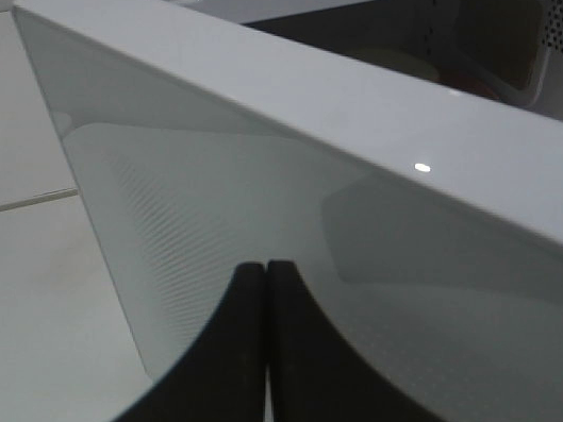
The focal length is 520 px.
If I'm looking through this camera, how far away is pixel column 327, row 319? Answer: Close to 9.4cm.
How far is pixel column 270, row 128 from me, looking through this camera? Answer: Close to 11.3cm.
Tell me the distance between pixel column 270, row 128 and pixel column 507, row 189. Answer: 4.9cm or so.
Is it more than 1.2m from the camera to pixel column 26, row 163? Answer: No.
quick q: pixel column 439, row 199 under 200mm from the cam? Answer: Yes.
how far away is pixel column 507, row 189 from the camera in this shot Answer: 9.0cm.
